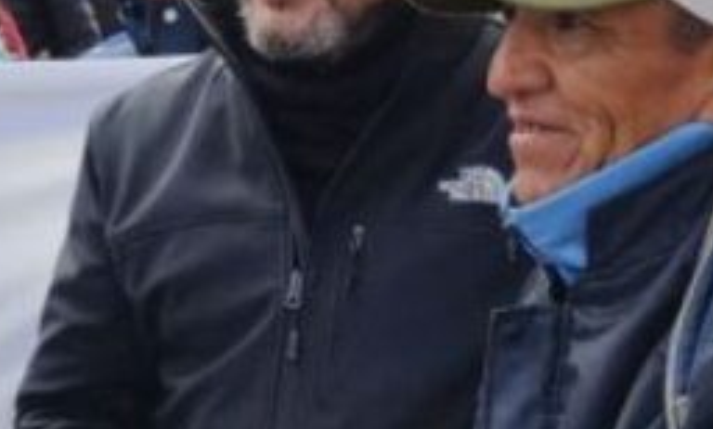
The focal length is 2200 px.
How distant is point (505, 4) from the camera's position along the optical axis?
210 cm

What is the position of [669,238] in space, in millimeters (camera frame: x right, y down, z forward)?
(280, 21, 1985)

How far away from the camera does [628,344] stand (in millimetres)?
1954

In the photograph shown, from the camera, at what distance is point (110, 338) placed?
2697 mm

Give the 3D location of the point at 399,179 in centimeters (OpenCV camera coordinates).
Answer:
(5, -4, 257)

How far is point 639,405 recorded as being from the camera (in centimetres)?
190

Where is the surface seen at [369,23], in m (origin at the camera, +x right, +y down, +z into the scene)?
(0.02, -0.23, 2.68)

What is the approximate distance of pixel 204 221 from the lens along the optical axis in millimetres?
2613

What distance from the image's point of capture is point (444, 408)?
250 centimetres

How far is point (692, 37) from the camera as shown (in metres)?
2.04

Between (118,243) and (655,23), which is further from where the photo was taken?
(118,243)

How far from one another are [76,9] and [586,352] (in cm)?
557

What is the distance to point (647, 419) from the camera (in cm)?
189

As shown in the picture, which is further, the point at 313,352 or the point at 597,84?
the point at 313,352

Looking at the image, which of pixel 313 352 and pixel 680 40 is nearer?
pixel 680 40

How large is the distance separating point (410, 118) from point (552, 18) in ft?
1.76

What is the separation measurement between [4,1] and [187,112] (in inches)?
187

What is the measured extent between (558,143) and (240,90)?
70 cm

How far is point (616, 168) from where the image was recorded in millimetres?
2007

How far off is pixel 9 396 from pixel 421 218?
1580 mm

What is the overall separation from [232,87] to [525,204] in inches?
28.1
